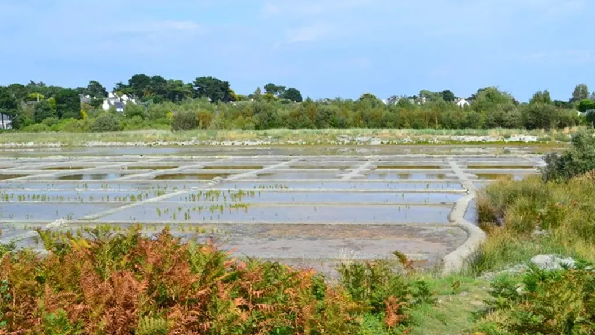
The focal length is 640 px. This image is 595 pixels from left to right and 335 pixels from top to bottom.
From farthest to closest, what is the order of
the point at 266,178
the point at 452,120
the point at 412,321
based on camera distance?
the point at 452,120
the point at 266,178
the point at 412,321

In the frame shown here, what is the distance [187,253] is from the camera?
5227mm

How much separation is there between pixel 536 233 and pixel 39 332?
26.0 feet

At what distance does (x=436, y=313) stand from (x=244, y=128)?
6127 centimetres

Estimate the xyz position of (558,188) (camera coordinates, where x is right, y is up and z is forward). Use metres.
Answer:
(5.19, -0.42, 12.77)

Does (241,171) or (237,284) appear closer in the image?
(237,284)

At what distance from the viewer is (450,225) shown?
468 inches

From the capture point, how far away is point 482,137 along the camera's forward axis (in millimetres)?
45594

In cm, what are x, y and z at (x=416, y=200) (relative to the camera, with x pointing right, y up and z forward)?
(289, -81, 1559)

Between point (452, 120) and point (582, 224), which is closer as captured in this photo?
point (582, 224)

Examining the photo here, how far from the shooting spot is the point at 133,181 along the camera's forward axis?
21.5 m

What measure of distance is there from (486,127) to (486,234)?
1980 inches

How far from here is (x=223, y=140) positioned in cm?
4931

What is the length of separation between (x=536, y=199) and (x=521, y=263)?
4.83 metres

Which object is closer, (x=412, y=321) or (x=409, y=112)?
(x=412, y=321)

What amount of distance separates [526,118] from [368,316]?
179 ft

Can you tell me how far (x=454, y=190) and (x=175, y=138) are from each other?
3705cm

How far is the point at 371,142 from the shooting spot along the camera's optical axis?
44.9 m

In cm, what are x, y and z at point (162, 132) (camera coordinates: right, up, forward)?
(-1274, 331, 6041)

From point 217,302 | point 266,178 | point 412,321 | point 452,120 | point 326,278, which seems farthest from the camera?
point 452,120

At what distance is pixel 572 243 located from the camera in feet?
28.4

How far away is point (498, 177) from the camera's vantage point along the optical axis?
20719 millimetres

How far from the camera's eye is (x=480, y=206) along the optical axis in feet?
42.9
